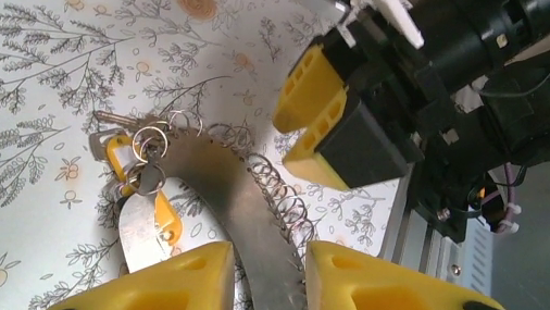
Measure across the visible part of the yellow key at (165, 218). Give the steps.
Actual size ≈ 3.0 cm
Opposite edges: (154, 198), (178, 241)
Size in the image = sqrt((178 - 154)^2 + (241 - 198)^2) = 49 px
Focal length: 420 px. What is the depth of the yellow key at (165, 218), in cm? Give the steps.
Depth = focal length * actual size / size in the image = 420 * 3.0 / 49 = 25.7 cm
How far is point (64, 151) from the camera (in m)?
0.249
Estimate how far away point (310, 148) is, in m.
0.236
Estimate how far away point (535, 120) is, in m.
0.363
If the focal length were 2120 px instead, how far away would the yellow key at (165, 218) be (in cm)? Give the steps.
Depth = focal length * actual size / size in the image = 2120 * 3.0 / 49 = 129.8 cm
